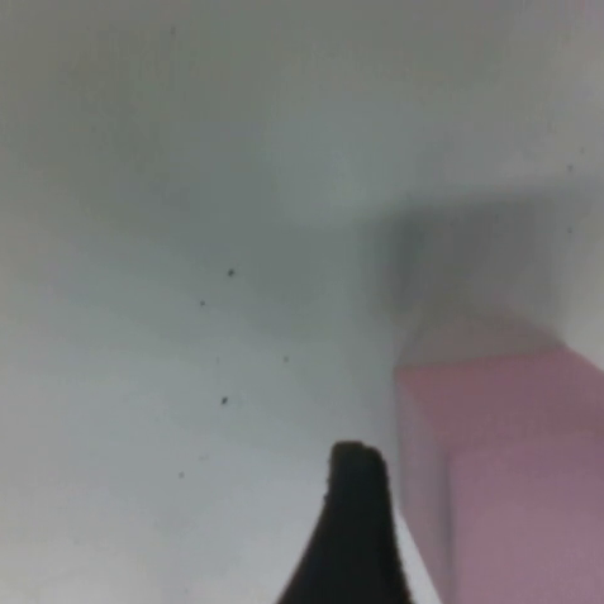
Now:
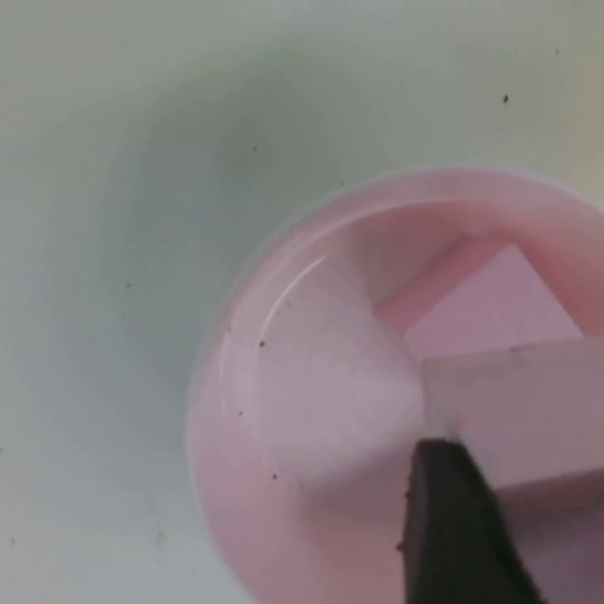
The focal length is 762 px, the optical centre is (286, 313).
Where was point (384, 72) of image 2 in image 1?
out of view
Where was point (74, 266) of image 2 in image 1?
out of view
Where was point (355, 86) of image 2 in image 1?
out of view
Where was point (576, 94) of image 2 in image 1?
out of view
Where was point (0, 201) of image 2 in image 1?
out of view
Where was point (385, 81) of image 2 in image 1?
out of view
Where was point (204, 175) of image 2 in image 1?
out of view
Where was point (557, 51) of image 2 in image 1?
out of view
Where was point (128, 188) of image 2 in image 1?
out of view
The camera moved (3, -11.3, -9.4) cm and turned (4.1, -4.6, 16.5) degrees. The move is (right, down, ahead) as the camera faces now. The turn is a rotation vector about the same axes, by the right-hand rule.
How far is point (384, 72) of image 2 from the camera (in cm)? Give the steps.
Same point in image 1: out of view, so can't triangulate
Depth ≈ 25.0 cm
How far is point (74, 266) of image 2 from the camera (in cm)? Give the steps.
Same point in image 1: out of view, so can't triangulate
Depth ≈ 25.6 cm
